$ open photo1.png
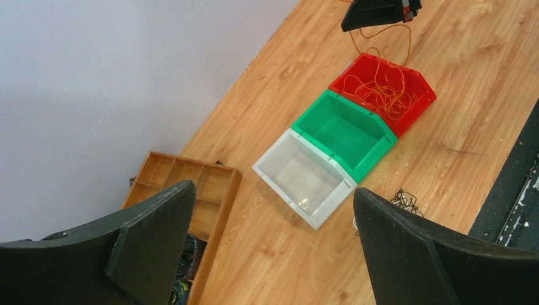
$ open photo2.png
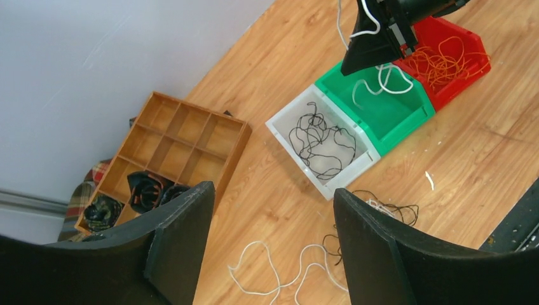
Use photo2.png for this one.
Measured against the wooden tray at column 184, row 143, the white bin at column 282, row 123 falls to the right in the image.
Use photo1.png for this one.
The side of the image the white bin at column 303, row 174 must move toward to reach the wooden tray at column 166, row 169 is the left.
